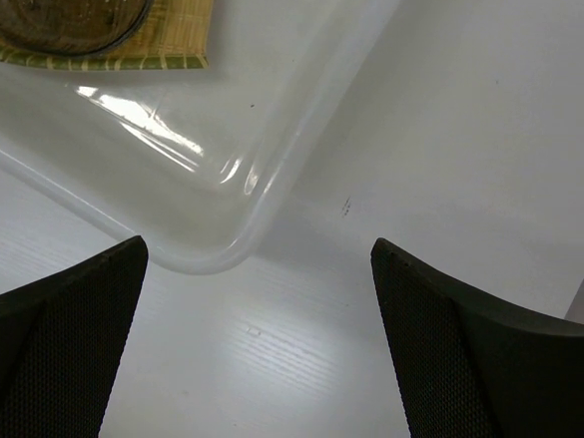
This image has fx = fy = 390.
Query: How far across, left or right, is the bin near (235, 228) from the jaws, in cm?
Result: left: 1.6 cm
Query: If the gripper were to line up with the plate near (185, 19), would it shift left or right?
Result: left
Query: gripper pushed 11 cm where it points... still short of the plate near (185, 19)? Yes or no?
Result: yes
Query: How far past the fingertips, in the pointing direction, is the bin near (235, 228), in cm?
Result: about 4.5 cm
